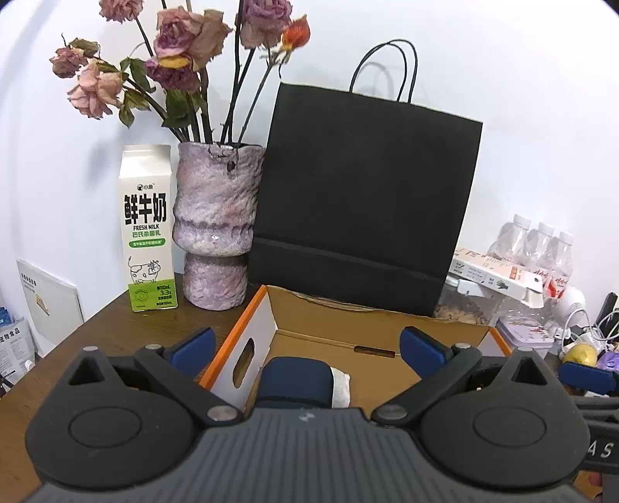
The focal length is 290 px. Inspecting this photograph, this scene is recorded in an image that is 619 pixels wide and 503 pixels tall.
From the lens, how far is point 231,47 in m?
0.372

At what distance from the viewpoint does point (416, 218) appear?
1.052ft

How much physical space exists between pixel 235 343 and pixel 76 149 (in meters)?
0.610

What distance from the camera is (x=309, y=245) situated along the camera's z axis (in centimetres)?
35.7

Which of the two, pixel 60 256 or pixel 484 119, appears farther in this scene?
pixel 60 256

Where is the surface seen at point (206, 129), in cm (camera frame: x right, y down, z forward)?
(-12.8, -16.2, 32.2)

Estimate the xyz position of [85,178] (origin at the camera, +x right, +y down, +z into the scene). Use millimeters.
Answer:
(-506, -180, 493)

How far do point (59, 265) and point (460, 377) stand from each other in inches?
36.34

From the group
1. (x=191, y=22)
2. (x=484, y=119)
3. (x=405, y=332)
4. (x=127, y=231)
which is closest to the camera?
(x=405, y=332)

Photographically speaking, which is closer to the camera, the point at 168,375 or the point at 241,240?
the point at 168,375

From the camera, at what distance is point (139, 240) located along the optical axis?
33.3cm

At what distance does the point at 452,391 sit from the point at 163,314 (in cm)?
39.9

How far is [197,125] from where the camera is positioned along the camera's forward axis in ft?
1.053

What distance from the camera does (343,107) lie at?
0.300 m

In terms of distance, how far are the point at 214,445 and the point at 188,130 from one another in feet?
1.342

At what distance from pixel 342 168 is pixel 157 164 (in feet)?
0.771

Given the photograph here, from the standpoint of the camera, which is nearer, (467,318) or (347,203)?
(347,203)

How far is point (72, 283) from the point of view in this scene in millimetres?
610

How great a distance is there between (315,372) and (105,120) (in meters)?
0.614

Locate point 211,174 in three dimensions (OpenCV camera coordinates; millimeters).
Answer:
(-117, -101, 326)

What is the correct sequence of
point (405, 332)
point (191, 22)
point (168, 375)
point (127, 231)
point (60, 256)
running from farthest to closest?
point (60, 256) → point (127, 231) → point (191, 22) → point (405, 332) → point (168, 375)

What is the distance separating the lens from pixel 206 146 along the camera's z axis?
1.022ft

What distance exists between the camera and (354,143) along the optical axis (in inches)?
12.23
